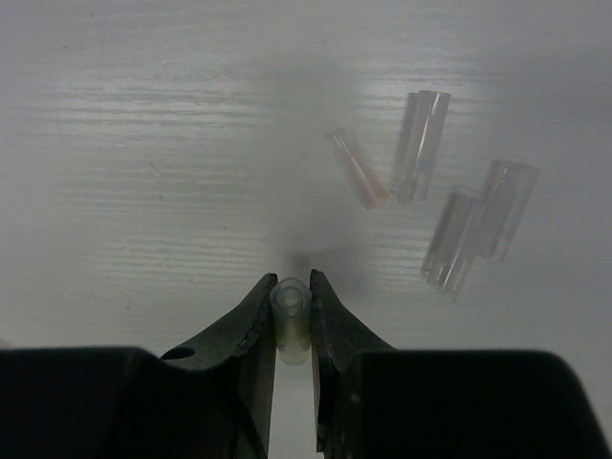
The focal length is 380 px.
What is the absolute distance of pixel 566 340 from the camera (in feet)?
0.56

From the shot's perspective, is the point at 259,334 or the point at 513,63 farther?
the point at 513,63

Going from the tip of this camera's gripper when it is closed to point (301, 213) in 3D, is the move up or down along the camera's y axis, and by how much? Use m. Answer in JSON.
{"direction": "up", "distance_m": 0.027}

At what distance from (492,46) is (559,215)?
0.07 m

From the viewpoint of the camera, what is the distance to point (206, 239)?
16.3 cm

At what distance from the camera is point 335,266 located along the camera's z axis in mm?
165

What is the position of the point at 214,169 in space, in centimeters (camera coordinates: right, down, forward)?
(-3.8, -2.5, 15.4)

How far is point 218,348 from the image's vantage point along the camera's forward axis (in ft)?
0.25

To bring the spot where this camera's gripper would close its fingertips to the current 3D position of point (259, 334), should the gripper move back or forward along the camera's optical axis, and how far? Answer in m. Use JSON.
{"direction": "back", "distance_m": 0.062}

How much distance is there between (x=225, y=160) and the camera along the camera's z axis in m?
0.15

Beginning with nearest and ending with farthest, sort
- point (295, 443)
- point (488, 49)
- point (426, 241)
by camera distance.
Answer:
point (488, 49)
point (426, 241)
point (295, 443)

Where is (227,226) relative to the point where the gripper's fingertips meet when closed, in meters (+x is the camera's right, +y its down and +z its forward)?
(-0.029, -0.022, 0.012)

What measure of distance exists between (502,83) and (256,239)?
4.48 inches

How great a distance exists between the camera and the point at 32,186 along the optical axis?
6.23 inches

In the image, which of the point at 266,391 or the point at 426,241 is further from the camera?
the point at 426,241

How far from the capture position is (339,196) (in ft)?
0.51

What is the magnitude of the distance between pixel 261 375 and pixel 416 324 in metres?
0.10

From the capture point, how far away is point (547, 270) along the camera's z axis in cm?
16.2

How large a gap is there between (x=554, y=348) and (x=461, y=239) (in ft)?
0.24

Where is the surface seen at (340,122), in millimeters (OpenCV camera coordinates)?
(13, -43, 147)

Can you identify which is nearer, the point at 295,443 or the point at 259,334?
the point at 259,334

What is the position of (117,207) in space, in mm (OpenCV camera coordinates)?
(-81, -11, 160)

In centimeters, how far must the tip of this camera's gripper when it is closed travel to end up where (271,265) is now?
2.0

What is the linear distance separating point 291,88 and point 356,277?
8.3cm

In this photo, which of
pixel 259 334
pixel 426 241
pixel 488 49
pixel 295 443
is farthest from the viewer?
pixel 295 443

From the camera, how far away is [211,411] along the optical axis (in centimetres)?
5.3

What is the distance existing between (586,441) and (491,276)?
147 millimetres
